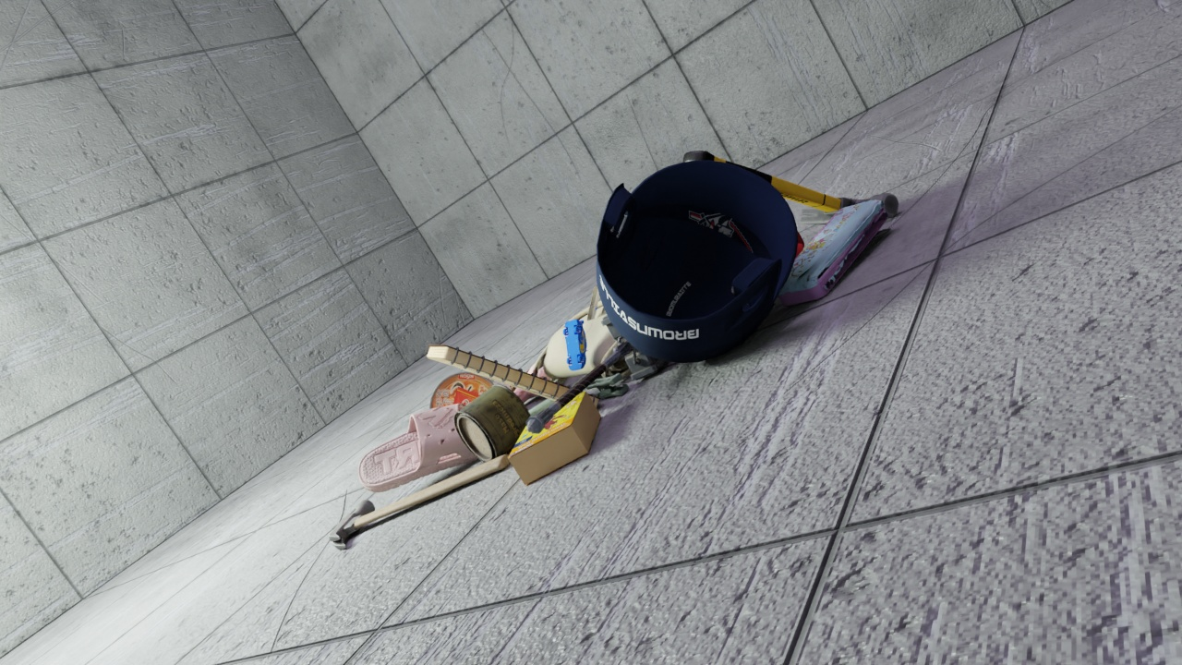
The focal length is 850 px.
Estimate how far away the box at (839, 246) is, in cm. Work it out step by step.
Edges: (873, 200), (788, 305)
Actual size parallel to the image plane ≈ 17.8 cm
Size in the image = √((873 - 788)² + (305 - 200)²) = 135 px
Distance = focal length × actual size / size in the image = 850 × 17.8 / 135 = 112.1 cm
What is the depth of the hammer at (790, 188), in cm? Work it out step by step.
Edges: (684, 161), (898, 210)
Actual size parallel to the image plane ≈ 31.6 cm
Size in the image = √((898 - 684)² + (210 - 161)²) = 220 px
Distance = focal length × actual size / size in the image = 850 × 31.6 / 220 = 122.1 cm
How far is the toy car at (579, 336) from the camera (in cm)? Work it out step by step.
Edges: (588, 307), (580, 369)
Actual size parallel to the image plane ≈ 9.2 cm
Size in the image = √((588 - 580)² + (369 - 307)²) = 63 px
Distance = focal length × actual size / size in the image = 850 × 9.2 / 63 = 124.1 cm
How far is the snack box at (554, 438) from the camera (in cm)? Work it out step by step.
Edges: (514, 469), (599, 412)
Actual size parallel to the image plane ≈ 12.7 cm
Size in the image = √((599 - 514)² + (469 - 412)²) = 102 px
Distance = focal length × actual size / size in the image = 850 × 12.7 / 102 = 105.8 cm
